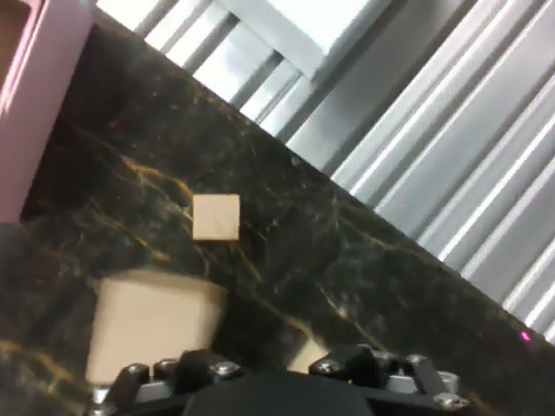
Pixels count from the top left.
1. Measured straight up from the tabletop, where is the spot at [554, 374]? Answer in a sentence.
It's 0 millimeters up.
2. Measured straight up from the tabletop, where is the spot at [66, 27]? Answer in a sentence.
Its height is 33 millimeters.
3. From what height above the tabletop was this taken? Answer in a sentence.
The camera is at 395 millimeters.
